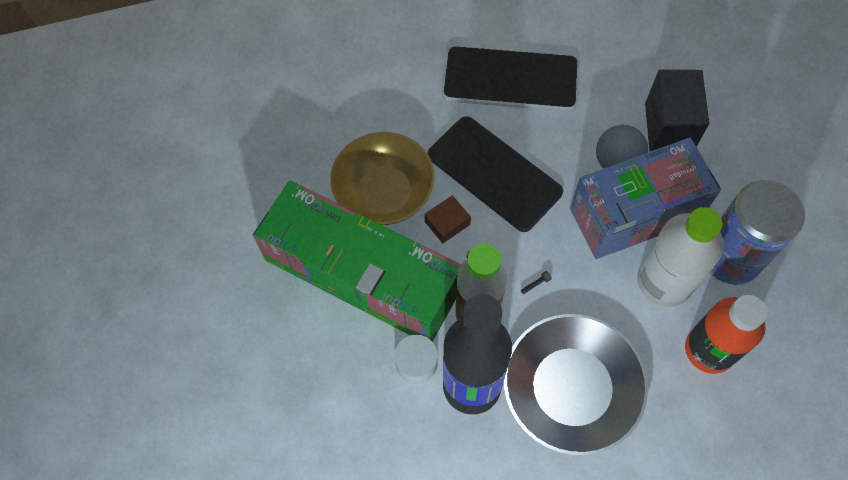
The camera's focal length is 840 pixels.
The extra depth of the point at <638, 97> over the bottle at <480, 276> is 0.242 m.
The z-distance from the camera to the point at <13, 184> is 0.962 m.
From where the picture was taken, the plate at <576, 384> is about 0.854 m away.
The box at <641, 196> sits 0.858 m from the camera.
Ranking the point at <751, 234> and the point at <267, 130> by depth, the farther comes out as the point at <267, 130>.
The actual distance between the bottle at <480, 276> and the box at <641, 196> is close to 0.216 m.
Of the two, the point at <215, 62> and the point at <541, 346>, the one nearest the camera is the point at <541, 346>.
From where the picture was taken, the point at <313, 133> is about 0.983 m away.
